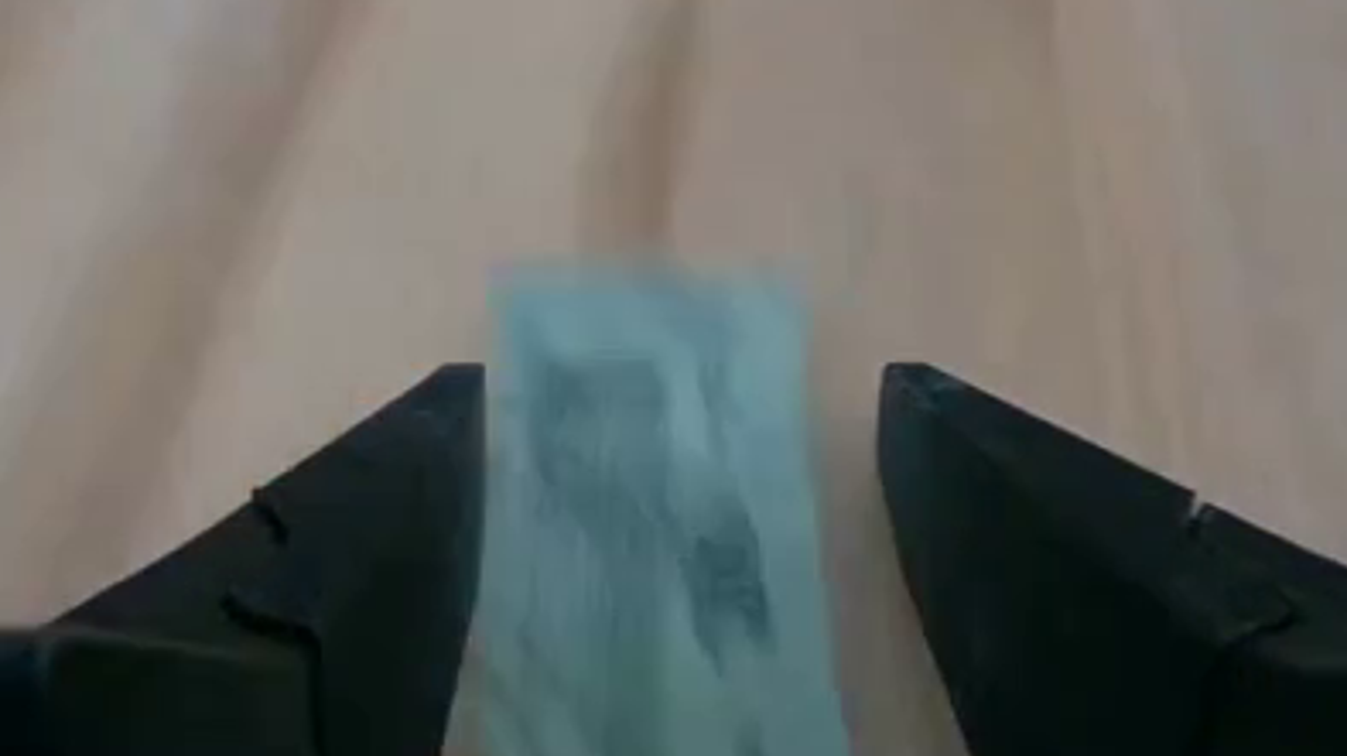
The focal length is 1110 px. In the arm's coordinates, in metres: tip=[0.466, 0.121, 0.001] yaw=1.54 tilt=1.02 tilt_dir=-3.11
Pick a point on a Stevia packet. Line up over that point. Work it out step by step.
Stevia packet: at (651, 518)
Where the gripper would land: (679, 434)
Offset right in the image: about -0.004 m
Offset up in the image: about -0.008 m
Image right, in the arm's axes = (cos(yaw), sin(yaw)) = (cos(1.54), sin(1.54)) = (0.031, 1.000)
Image up, in the arm's axes = (-sin(yaw), cos(yaw)) = (-1.000, 0.031)
Move = offset right * image right + offset up * image up = -0.004 * (0.031, 1.000) + (-0.008) * (-1.000, 0.031) = (0.008, -0.004) m
New position = tip + move = (0.466, 0.121) + (0.008, -0.004) = (0.474, 0.117) m
Distance to move = sqrt(0.008^2 + (-0.004)^2) = 0.009 m
Lined up before the move (within 0.02 m)? 0.009 < 0.02, so yes
